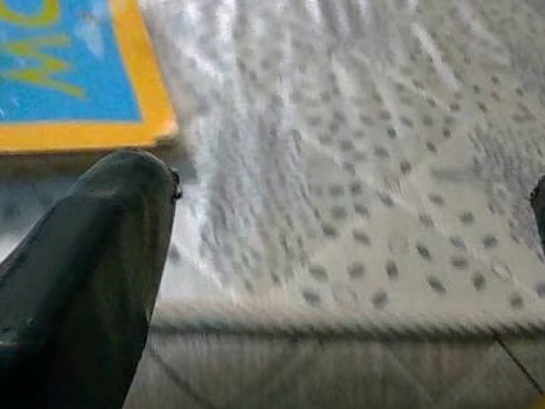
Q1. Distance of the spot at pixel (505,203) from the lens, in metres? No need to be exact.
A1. Approx. 0.29 m.

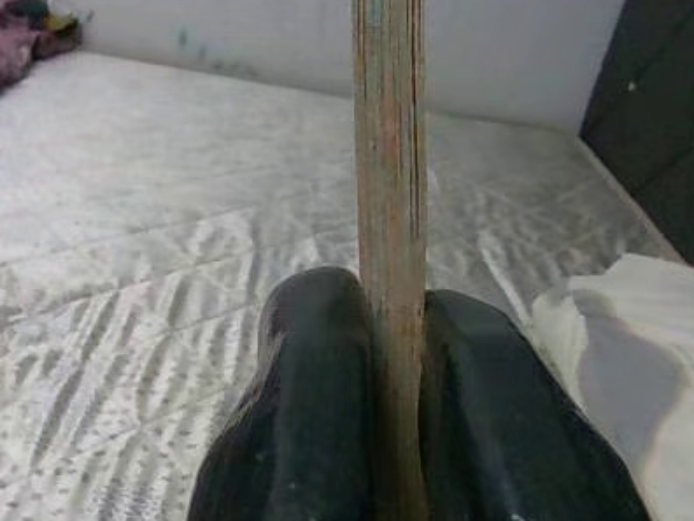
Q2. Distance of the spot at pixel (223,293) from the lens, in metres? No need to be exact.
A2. Approx. 0.80 m.

